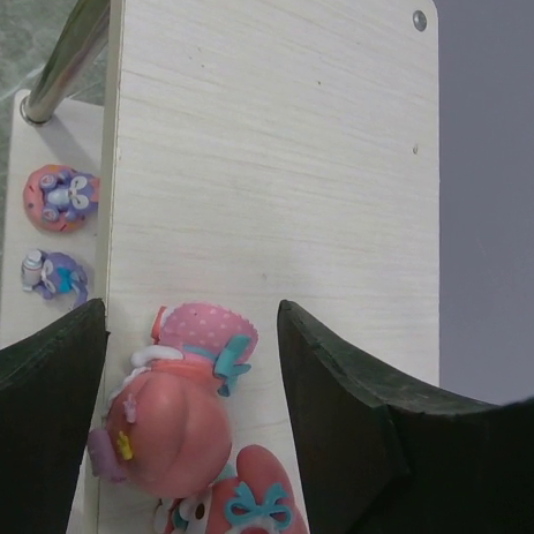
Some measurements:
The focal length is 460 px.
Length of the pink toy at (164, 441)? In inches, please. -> 2.5
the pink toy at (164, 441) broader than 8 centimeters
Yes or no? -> No
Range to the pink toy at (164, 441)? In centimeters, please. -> 12.0
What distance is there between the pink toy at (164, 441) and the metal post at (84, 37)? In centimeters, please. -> 24.8
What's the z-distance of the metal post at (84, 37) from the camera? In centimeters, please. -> 27.6
